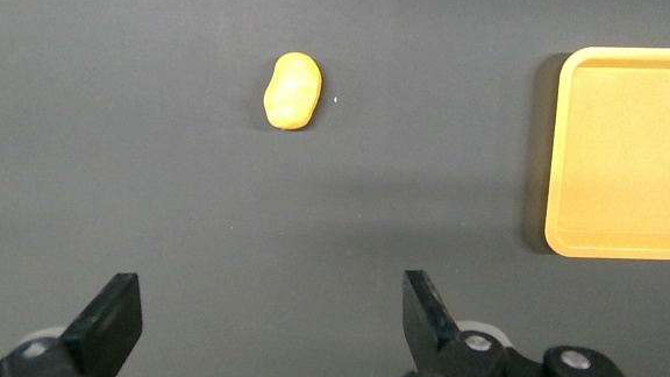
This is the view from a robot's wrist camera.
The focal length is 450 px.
How far do the arm's fingertips sit from the potato at (x=292, y=92)?
(a) 15.0 inches
(b) 2.7 inches
(c) 4.8 inches
(d) 8.4 inches
-> a
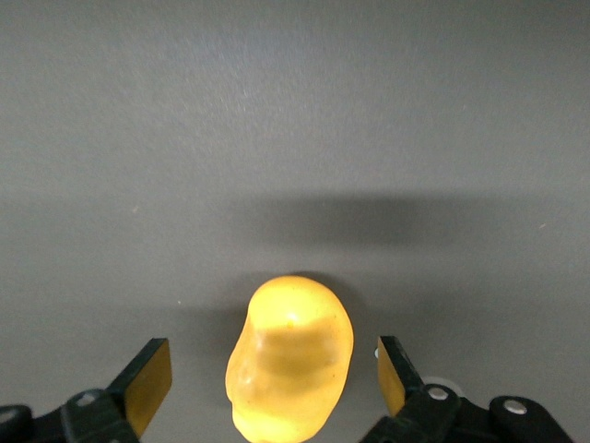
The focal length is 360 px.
How far do the arm's fingertips sit from the potato at (x=289, y=360) in inches?
-> 0.4 inches.
